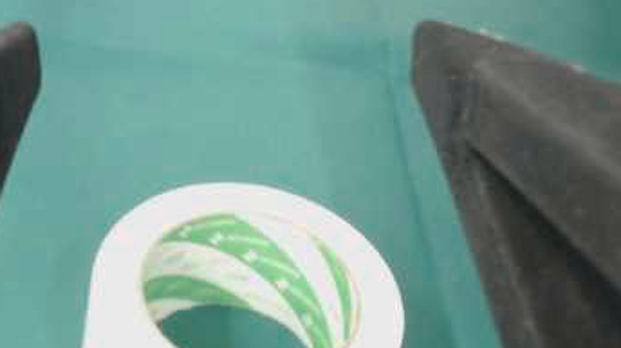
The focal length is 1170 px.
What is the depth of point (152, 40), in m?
0.597
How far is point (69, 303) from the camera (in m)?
0.445
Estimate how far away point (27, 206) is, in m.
0.482
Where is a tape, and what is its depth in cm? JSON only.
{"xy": [259, 249], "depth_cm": 41.8}
